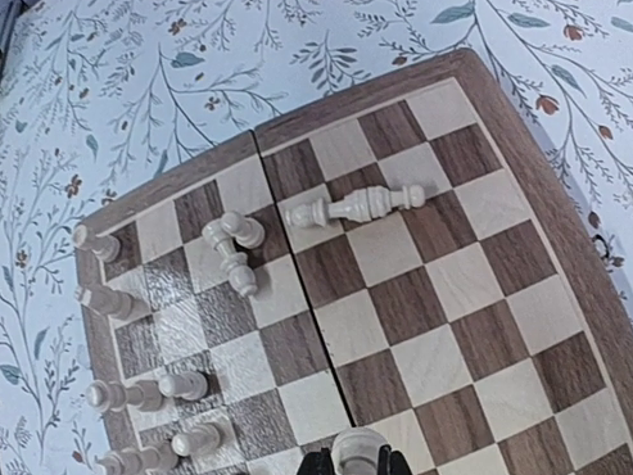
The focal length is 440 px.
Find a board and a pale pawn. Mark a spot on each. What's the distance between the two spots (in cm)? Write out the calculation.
Board: at (456, 325), depth ≈ 19.7 cm
Pale pawn: at (367, 203), depth ≈ 20.7 cm
Gap in the image plane ≈ 7.0 cm
Depth gap = 20.7 - 19.7 = 1.0 cm
Distance = √(gap in the image plane² + depth gap²) = √(7.0² + 1.0²) = 7.1 cm
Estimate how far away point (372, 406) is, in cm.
19.3
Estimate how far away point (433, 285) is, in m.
0.20
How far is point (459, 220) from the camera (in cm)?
21.2
